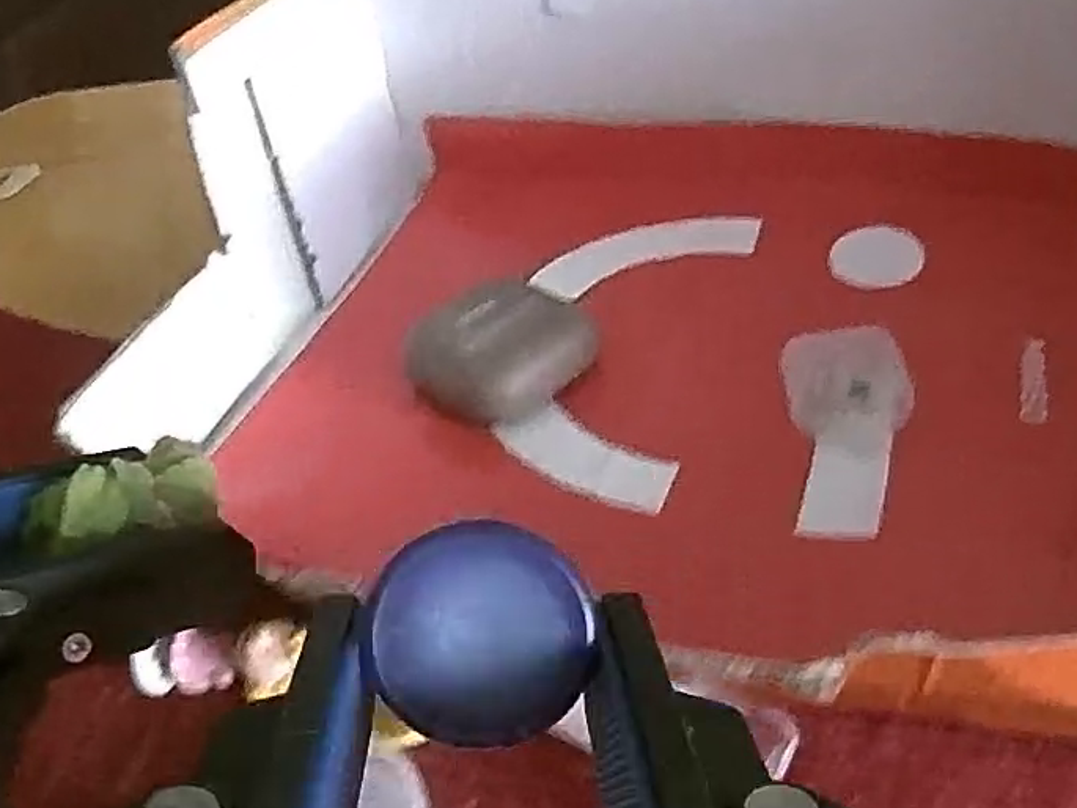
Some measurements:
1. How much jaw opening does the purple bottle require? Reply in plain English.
Side to side, the width of the purple bottle is about 2.6 centimetres.
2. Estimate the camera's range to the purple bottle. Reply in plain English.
The distance from the camera to the purple bottle is 10.7 centimetres.
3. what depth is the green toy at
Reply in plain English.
The range from the camera to the green toy is 16.4 centimetres.
